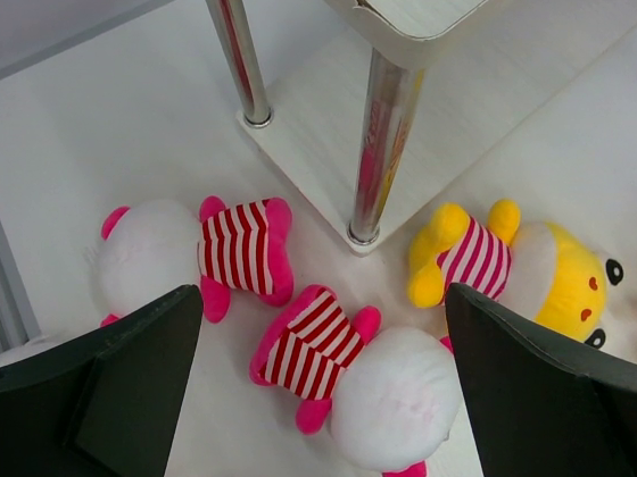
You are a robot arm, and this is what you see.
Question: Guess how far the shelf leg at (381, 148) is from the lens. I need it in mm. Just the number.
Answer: 234

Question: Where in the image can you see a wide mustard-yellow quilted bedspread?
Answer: Not in the image

